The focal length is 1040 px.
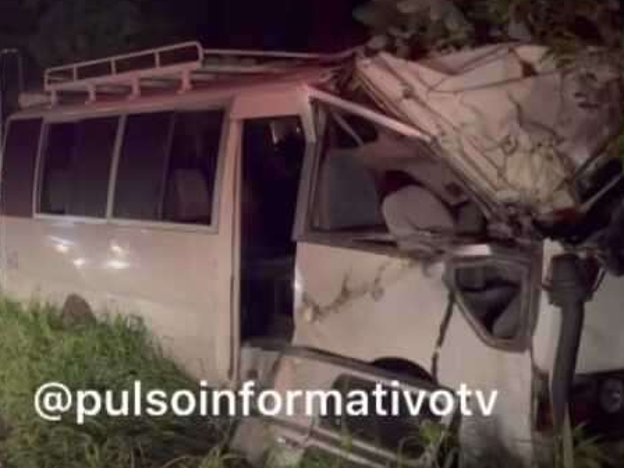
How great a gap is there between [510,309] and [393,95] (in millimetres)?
1223

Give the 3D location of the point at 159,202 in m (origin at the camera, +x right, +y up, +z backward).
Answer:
(-0.99, 0.20, -6.74)

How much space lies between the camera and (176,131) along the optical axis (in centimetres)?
670

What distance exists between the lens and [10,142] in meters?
9.30

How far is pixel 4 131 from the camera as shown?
9.54m

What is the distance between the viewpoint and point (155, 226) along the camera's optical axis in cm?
672

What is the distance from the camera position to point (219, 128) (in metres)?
6.31

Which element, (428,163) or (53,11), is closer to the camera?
(428,163)

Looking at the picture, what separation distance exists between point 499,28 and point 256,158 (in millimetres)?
1975

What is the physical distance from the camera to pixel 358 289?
16.5 feet

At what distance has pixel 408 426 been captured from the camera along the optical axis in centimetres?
485

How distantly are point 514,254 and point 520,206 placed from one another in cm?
35

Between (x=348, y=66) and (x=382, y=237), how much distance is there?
910 millimetres

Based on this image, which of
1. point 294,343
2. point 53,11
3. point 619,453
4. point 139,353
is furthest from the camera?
point 53,11

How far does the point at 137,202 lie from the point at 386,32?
2304mm

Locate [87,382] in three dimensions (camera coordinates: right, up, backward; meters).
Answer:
(-1.42, -0.94, -6.49)

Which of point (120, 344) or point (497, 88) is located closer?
point (497, 88)

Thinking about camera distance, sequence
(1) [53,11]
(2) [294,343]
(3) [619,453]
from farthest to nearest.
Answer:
1. (1) [53,11]
2. (2) [294,343]
3. (3) [619,453]

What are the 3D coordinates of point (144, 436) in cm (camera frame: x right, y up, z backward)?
(-94, -113, -574)

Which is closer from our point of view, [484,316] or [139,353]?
[484,316]

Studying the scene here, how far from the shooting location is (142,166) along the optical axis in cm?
700

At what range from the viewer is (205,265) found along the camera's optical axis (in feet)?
20.3

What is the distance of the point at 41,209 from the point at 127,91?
138 cm
